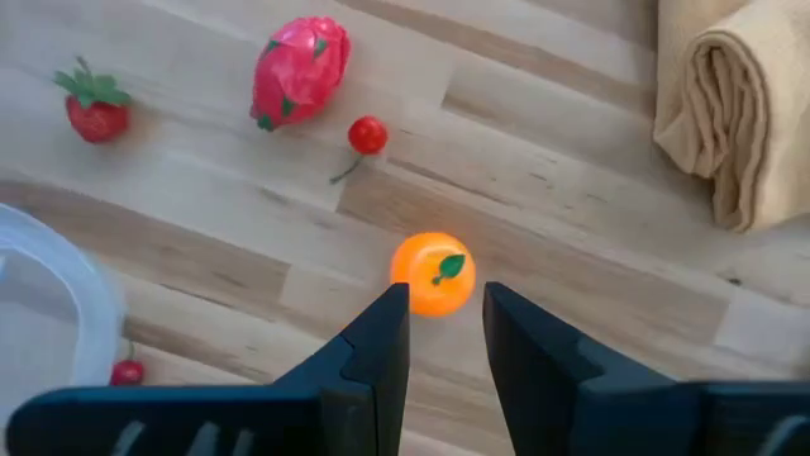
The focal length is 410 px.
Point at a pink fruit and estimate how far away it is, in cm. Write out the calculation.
Location: (300, 69)
Opposite edges: (258, 63), (340, 84)
Apparent size = √((340 - 258)² + (84 - 63)²) = 85 px
Physical size ≈ 4.8 cm
Distance = focal length × physical size / apparent size = 410 × 4.8 / 85 = 23.2 cm
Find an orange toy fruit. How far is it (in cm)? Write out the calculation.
Location: (433, 271)
Opposite edges: (390, 274), (475, 274)
Apparent size = 475 - 390 = 85 px
Physical size ≈ 5.2 cm
Distance = focal length × physical size / apparent size = 410 × 5.2 / 85 = 25.1 cm
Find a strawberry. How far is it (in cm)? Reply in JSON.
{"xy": [96, 109], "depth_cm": 25.9}
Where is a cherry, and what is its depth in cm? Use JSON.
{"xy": [368, 132], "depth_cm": 26.1}
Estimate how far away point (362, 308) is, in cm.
28.8
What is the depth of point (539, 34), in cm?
27.6
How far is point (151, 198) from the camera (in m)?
0.285
